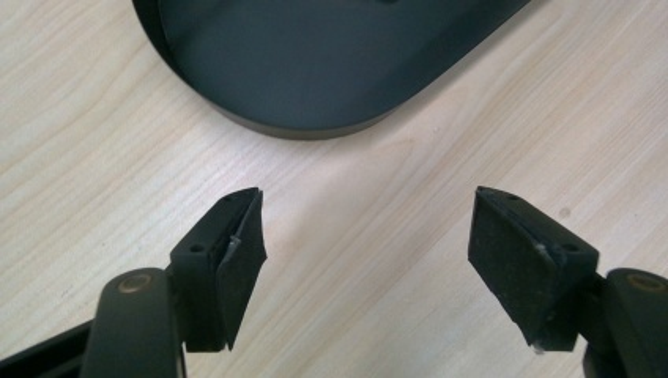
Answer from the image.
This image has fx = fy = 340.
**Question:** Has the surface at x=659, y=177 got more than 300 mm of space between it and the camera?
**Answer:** no

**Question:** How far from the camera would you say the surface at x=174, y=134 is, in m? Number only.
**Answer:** 0.172

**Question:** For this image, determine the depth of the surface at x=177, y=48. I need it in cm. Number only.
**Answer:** 17.2

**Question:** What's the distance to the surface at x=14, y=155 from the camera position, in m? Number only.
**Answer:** 0.166

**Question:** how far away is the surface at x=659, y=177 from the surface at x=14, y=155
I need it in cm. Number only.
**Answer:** 34.2

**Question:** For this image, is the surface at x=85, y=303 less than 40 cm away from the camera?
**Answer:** yes

